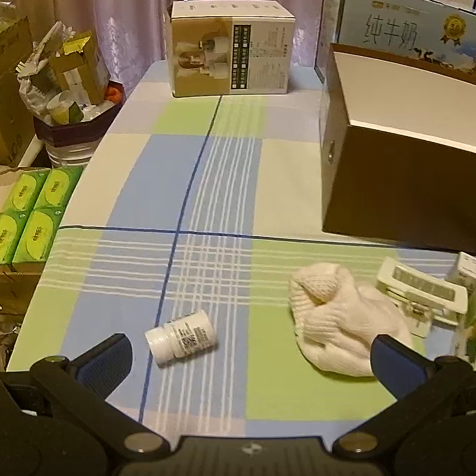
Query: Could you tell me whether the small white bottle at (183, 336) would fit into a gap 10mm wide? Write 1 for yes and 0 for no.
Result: 0
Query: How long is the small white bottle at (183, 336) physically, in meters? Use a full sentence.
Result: Physically, the small white bottle at (183, 336) is about 0.047m in length.
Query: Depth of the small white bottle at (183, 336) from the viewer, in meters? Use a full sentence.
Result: From the lens, the small white bottle at (183, 336) is about 0.247m away.
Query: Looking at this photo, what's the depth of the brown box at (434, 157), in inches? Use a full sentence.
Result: In this image, the depth of the brown box at (434, 157) is roughly 10.7in.
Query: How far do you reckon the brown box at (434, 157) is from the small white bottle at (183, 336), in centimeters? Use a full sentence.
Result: The straight-line distance between the brown box at (434, 157) and the small white bottle at (183, 336) is 24.2cm.
